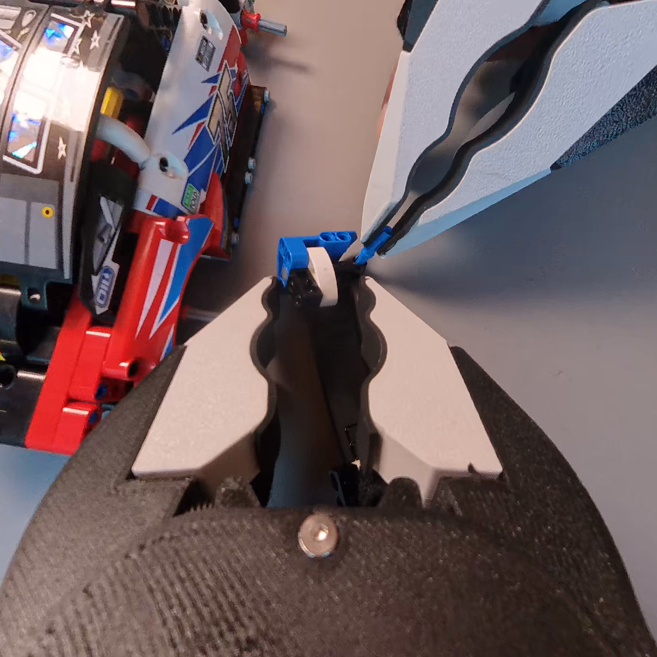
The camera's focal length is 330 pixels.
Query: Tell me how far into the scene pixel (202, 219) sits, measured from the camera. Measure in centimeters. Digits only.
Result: 12.0
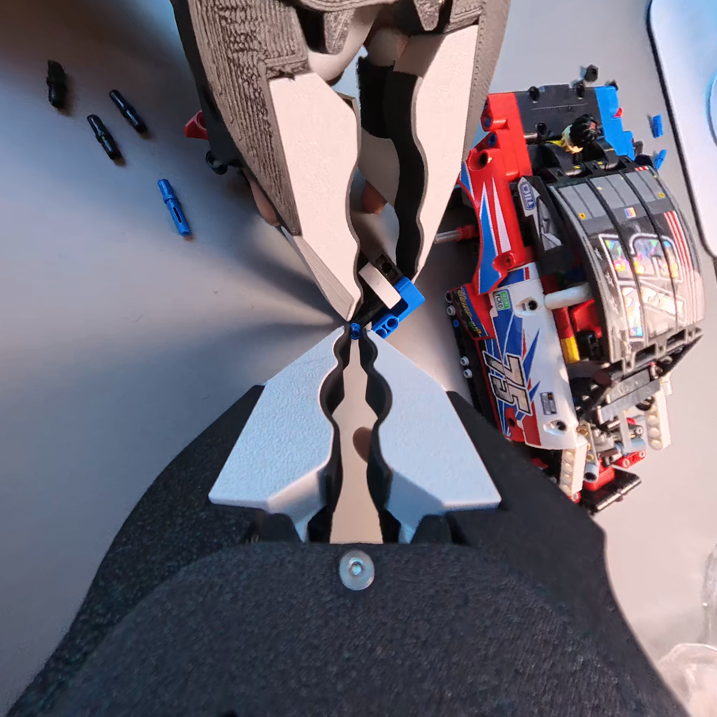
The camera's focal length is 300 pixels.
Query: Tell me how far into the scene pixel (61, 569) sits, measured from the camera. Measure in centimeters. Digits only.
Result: 12.7
